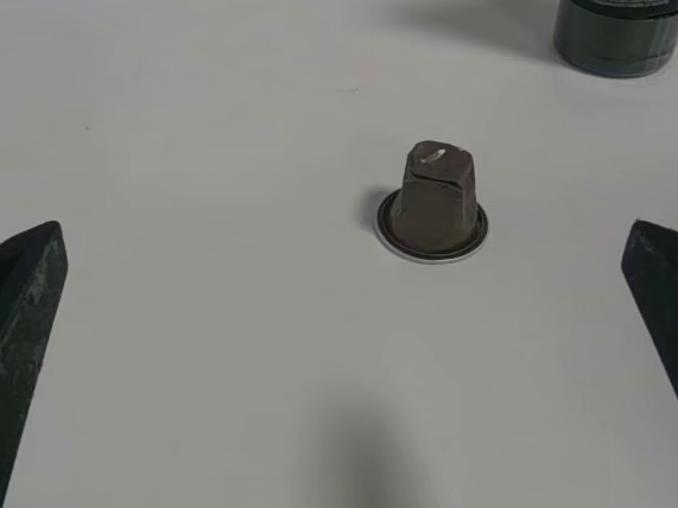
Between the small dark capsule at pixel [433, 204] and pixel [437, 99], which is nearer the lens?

The small dark capsule at pixel [433, 204]

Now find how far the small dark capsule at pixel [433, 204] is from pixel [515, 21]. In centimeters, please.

17.4 centimeters

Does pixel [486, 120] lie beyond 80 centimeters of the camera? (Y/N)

N

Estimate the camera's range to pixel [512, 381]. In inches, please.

10.0 inches

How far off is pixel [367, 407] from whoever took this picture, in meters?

0.248 meters

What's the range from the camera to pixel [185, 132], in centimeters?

34.5 centimeters

